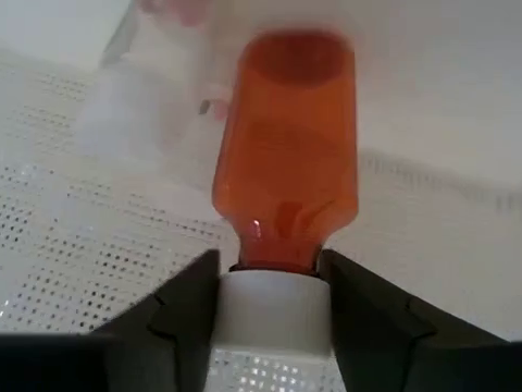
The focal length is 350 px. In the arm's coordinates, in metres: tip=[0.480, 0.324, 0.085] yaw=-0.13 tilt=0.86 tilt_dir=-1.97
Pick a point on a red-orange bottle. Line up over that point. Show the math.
Red-orange bottle: pixel (287, 142)
Spot straight below the gripper: (315, 86)
Offset right in the image ≈ -0.003 m
Offset up in the image ≈ 0.024 m (measured parallel to the ground, though from here the point appears below the landing spot)
Image right, in the arm's axes = (cos(yaw), sin(yaw)) = (cos(-0.13), sin(-0.13)) = (0.992, -0.130)
Image up, in the arm's axes = (-sin(yaw), cos(yaw)) = (0.130, 0.992)
Move = offset right · image right + offset up · image up = -0.003 · (0.992, -0.130) + 0.024 · (0.130, 0.992) = (0.000, 0.024) m
New position = tip + move = (0.480, 0.324) + (0.000, 0.024) = (0.480, 0.348) m
Distance to move = √(0.000² + 0.024²) = 0.024 m
Already lined up (within 0.02 m)? 0.024 ≥ 0.02, so no
